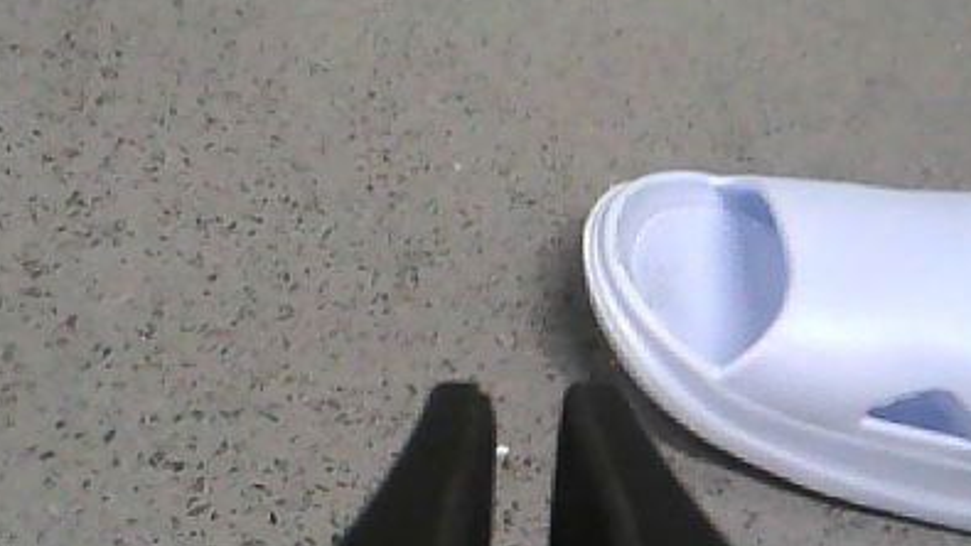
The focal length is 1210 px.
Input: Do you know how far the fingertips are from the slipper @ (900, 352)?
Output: 0.202 m
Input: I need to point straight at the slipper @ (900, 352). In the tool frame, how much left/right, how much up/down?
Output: right 0.092 m, down 0.083 m
